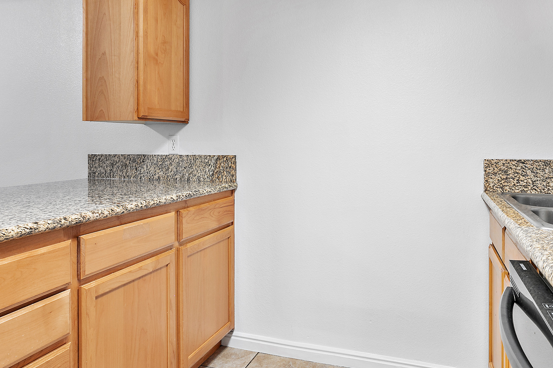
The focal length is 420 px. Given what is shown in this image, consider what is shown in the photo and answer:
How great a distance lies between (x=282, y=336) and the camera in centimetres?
246

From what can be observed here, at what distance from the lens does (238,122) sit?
2443 millimetres

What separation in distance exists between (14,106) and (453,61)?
8.64ft

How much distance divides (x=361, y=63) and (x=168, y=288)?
1450mm

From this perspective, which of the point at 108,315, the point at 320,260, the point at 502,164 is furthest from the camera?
the point at 320,260

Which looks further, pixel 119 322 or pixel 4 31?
pixel 4 31

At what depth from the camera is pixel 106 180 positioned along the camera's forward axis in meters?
2.57

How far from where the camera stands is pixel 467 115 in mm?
2010

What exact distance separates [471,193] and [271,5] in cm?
148

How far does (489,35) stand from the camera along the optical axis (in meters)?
1.94

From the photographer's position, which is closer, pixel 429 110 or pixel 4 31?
pixel 429 110

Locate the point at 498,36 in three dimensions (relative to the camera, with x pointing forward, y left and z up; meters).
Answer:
(1.92, -1.08, 0.72)

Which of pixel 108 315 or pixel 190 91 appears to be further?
pixel 190 91

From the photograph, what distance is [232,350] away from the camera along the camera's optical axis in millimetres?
2520

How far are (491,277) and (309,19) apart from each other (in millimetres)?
1590

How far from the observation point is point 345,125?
2227mm

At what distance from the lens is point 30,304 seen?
127 cm

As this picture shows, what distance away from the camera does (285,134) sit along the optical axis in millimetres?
2356

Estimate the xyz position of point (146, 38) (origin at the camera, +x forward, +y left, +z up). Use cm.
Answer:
(212, 66, 74)

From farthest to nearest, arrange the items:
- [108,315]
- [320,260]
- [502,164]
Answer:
[320,260]
[502,164]
[108,315]

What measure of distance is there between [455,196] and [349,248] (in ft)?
2.01

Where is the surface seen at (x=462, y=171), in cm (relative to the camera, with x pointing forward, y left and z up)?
(204, -93, 6)

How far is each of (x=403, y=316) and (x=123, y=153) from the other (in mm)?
1859
